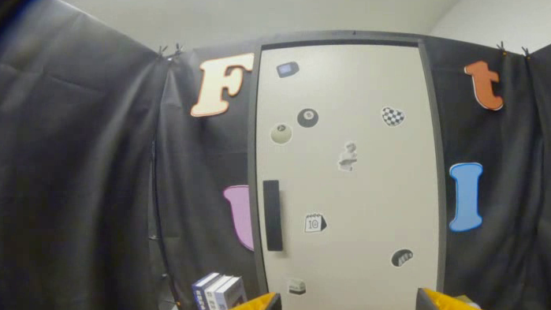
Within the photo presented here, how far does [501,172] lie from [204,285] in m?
1.29

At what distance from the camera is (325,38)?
56.3 cm

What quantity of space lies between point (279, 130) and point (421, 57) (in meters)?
0.38

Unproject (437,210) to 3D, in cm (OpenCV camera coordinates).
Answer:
(31.7, 12.0, 42.5)

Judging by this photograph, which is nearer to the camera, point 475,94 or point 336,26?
point 475,94

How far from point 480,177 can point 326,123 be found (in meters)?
0.83

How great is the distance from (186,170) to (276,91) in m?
0.69

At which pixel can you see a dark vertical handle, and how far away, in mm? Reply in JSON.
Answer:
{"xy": [272, 214], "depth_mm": 483}

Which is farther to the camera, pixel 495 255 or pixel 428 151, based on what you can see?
pixel 495 255

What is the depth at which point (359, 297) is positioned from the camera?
0.44 meters

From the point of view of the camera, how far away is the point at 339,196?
0.48 m

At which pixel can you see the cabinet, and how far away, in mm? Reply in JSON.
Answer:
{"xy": [348, 200], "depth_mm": 473}

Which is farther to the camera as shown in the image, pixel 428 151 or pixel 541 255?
pixel 541 255

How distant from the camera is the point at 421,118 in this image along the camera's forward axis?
0.47 m

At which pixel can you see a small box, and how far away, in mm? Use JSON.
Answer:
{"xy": [218, 293], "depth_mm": 672}

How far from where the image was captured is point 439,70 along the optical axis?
927 mm

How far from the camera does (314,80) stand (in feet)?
1.76

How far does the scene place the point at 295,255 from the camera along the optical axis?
1.572ft

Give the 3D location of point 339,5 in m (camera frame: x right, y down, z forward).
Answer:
(0.396, -1.457, 1.787)

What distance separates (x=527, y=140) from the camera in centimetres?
75.8
